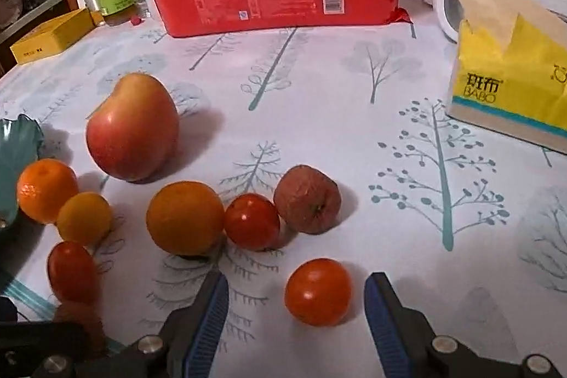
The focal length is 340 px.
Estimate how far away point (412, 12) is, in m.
0.36
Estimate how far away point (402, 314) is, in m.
0.09
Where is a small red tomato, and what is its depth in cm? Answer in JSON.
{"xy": [250, 217], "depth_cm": 15.3}
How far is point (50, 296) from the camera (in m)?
0.15
